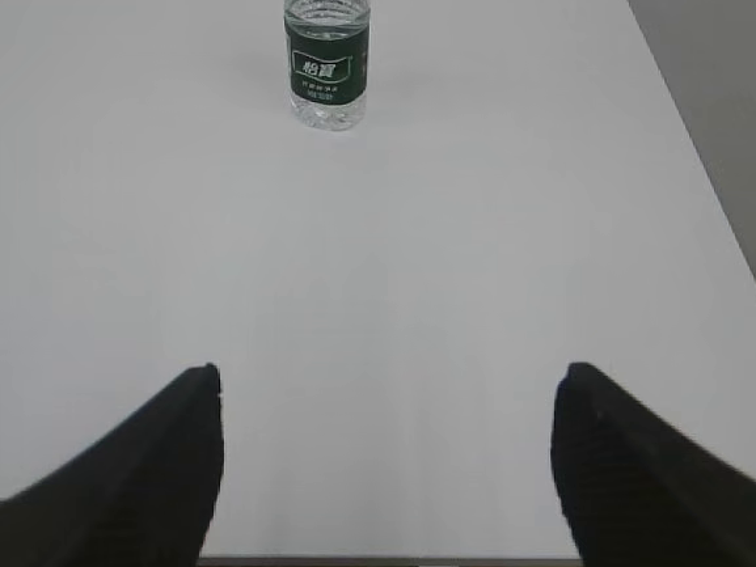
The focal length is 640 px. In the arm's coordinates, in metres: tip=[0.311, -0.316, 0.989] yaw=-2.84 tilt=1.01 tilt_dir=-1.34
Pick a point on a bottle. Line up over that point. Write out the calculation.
Bottle: pixel (328, 54)
Going straight down, the gripper lands at: (323, 562)
Error right in the image ≈ -0.010 m
Error up in the image ≈ 0.313 m
Image right, in the arm's axes = (cos(yaw), sin(yaw)) = (cos(-2.84), sin(-2.84)) = (-0.955, -0.297)
Image up, in the arm's axes = (-sin(yaw), cos(yaw)) = (0.297, -0.955)
Move = error right × image right + error up × image up = -0.010 × (-0.955, -0.297) + 0.313 × (0.297, -0.955) = (0.103, -0.296) m
Goal = tip + move = (0.311, -0.316) + (0.103, -0.296) = (0.414, -0.612) m
Distance to move = √(0.103² + (-0.296)²) = 0.313 m
Lined up before moving (within 0.02 m)? 0.313 ≥ 0.02, so no
